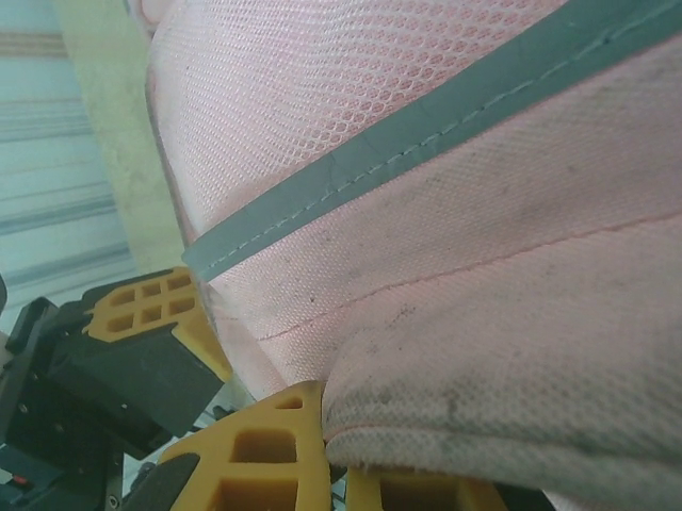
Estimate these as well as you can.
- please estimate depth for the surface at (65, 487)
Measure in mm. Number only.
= 140
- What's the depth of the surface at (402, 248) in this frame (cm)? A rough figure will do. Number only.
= 7
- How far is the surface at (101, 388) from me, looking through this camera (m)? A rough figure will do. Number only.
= 0.16
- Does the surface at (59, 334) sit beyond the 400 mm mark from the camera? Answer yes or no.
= No
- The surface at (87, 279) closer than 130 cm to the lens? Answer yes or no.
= Yes
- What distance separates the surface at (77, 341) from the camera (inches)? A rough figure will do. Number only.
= 6
